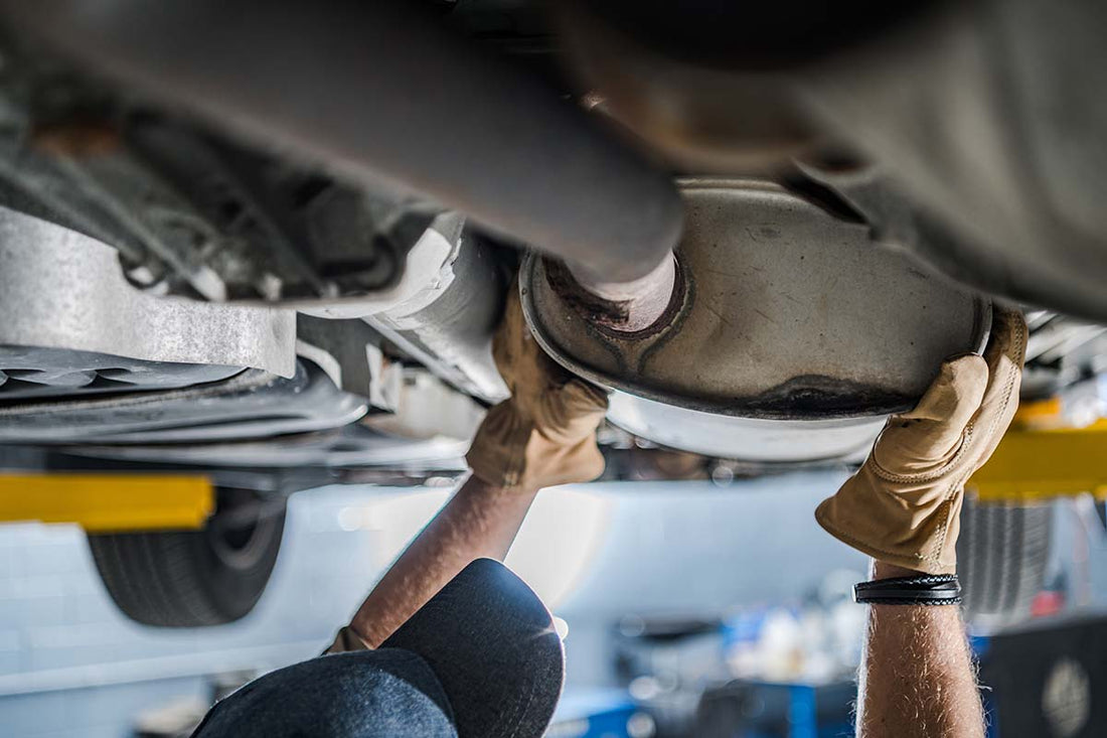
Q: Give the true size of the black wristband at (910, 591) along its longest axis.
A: 0.078 metres
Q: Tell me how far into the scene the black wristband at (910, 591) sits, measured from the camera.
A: 1.042 metres
